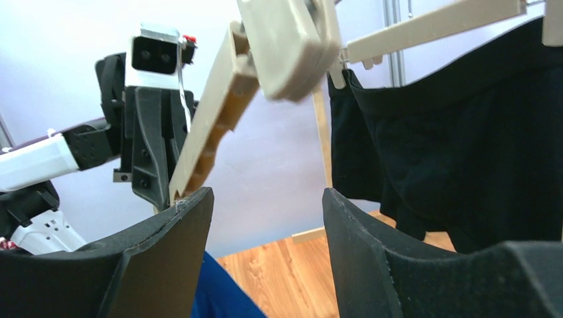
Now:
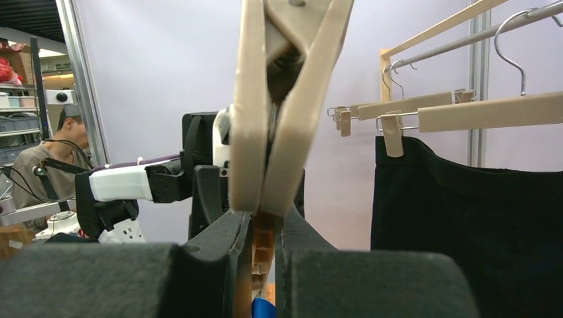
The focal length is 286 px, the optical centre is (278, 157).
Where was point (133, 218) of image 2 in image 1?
[54, 209]
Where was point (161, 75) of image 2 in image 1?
[68, 54]
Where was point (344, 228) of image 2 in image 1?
[290, 190]
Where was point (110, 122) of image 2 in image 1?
[14, 114]
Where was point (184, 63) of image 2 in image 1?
[94, 38]
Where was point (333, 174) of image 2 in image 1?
[272, 139]
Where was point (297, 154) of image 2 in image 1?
moved
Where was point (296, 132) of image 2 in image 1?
moved
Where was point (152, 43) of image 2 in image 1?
[49, 17]
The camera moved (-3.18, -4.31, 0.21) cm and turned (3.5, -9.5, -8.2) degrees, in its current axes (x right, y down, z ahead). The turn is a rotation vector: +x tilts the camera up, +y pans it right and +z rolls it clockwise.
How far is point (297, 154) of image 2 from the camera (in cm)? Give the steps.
In image 1: it moved, so can't triangulate
Depth: about 7.0 cm
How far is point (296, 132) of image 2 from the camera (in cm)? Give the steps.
In image 1: it moved, so can't triangulate
Depth: about 6.8 cm
